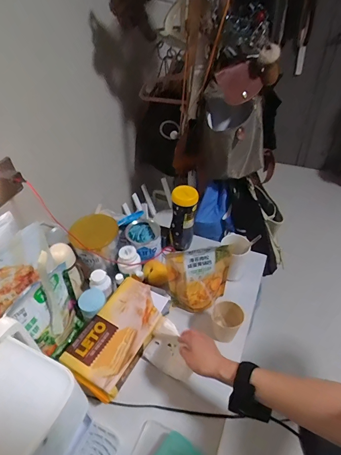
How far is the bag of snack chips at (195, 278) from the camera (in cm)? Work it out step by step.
Opposite edges: (198, 249), (198, 312)
Real size ≈ 15.9 cm
Size in pixels = 312 - 249 = 63 px
Focal length ≈ 310 px
Distance = focal length · real size / size in pixels = 310 · 15.9 / 63 = 78.2 cm
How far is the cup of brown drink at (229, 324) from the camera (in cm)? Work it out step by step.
Opposite edges: (227, 300), (227, 342)
Real size ≈ 10.1 cm
Size in pixels = 342 - 300 = 42 px
Distance = focal length · real size / size in pixels = 310 · 10.1 / 42 = 74.5 cm
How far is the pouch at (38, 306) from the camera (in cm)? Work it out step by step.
Opposite edges: (82, 273), (27, 331)
Real size ≈ 18.0 cm
Size in pixels = √((82 - 27)² + (331 - 273)²) = 80 px
Distance = focal length · real size / size in pixels = 310 · 18.0 / 80 = 69.8 cm
